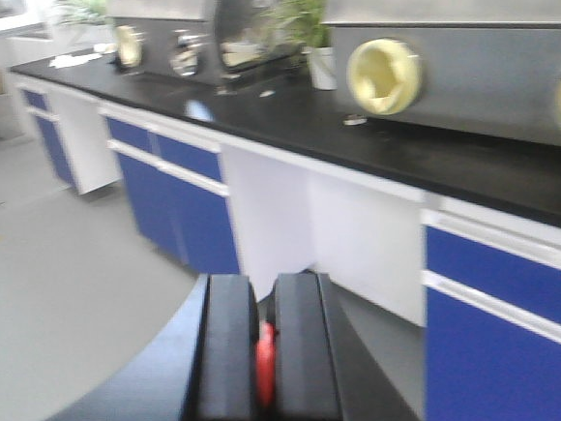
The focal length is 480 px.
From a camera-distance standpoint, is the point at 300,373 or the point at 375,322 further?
the point at 375,322

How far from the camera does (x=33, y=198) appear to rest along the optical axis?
281.8 centimetres

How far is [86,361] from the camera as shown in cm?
160.1

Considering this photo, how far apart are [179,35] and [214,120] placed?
0.422m

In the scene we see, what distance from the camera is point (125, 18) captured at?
5.669 feet

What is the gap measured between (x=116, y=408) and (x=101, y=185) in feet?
9.084

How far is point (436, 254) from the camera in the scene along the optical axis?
3.038 ft

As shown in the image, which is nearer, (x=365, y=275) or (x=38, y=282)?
(x=365, y=275)

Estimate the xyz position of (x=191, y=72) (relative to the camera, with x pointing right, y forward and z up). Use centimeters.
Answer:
(-29.4, 154.4, 45.5)

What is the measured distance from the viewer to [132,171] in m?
1.894

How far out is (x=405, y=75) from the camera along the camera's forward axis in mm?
923

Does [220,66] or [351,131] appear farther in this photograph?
[220,66]

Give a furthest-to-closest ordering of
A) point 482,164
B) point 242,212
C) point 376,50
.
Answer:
point 242,212
point 376,50
point 482,164

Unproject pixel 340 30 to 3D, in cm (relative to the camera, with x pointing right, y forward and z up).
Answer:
(12.9, 100.9, 38.4)

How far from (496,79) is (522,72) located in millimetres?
46

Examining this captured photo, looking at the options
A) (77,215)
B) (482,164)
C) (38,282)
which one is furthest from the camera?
(77,215)

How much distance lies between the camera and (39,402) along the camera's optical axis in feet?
4.837

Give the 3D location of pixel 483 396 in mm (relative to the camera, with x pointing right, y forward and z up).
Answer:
(408, 1009, -374)

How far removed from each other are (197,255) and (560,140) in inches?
49.84

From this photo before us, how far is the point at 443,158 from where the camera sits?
911mm

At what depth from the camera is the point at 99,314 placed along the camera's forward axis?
1.813 metres

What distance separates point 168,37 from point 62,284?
3.705ft

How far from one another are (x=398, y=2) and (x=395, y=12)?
0.69 inches
